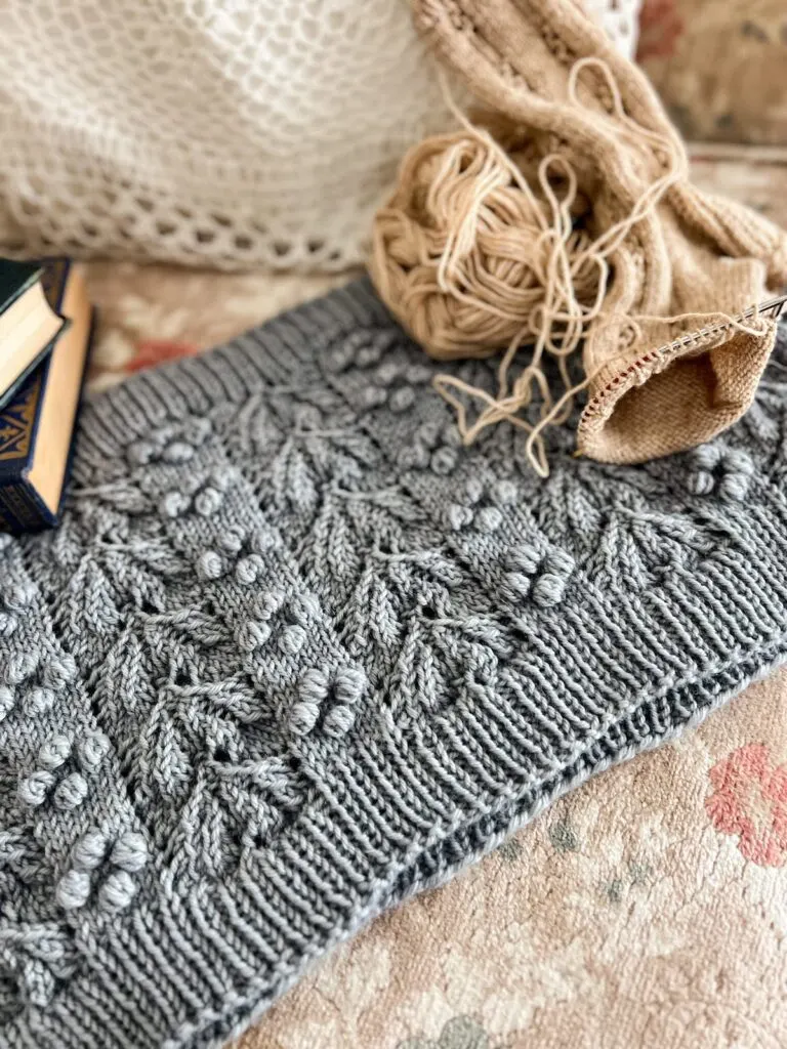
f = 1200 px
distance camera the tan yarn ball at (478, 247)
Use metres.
0.511
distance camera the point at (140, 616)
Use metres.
0.476
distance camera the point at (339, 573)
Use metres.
0.481
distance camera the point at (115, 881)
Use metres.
0.425
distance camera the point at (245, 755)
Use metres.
0.446
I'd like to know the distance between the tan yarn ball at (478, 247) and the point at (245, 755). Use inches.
9.2
